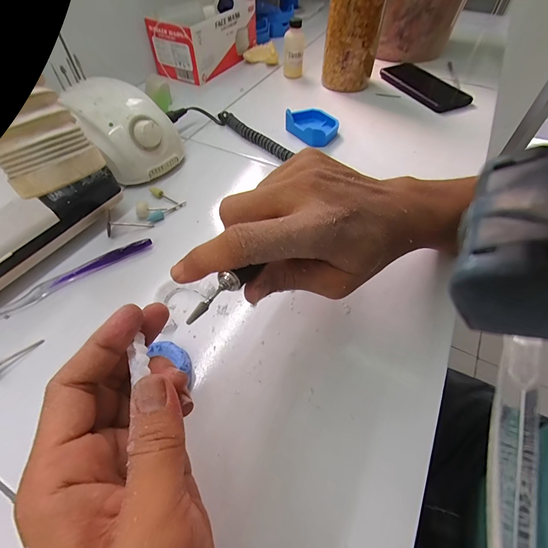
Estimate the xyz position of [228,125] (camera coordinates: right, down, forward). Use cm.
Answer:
(-7.0, -22.8, 46.5)

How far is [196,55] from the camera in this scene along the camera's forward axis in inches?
20.56

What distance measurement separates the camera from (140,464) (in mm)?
127

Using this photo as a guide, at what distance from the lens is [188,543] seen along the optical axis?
0.112 meters

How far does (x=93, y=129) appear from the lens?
1.139 feet

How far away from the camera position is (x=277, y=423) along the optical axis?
0.227m

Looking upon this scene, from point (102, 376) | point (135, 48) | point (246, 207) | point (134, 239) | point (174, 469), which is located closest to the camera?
point (174, 469)

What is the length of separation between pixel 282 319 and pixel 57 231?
23.4cm

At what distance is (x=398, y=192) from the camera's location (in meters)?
0.218

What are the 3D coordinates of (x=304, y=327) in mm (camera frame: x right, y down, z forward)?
(27, 48, 269)

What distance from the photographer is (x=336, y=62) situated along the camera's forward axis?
1.674 ft

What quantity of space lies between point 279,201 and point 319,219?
0.099ft

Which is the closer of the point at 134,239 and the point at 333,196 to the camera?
the point at 333,196

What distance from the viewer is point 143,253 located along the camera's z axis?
0.320 m

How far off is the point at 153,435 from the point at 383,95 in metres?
0.614

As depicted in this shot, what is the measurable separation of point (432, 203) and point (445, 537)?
1.210 feet

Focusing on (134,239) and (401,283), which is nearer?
(401,283)

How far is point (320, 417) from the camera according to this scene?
9.05 inches

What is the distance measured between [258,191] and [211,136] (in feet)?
1.145

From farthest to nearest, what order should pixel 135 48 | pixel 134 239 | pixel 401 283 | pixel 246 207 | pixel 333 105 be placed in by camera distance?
1. pixel 135 48
2. pixel 333 105
3. pixel 134 239
4. pixel 401 283
5. pixel 246 207

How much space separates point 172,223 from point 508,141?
1631mm

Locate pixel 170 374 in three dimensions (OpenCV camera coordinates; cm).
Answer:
(-5.6, 5.5, 16.5)

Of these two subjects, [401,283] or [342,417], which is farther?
[401,283]
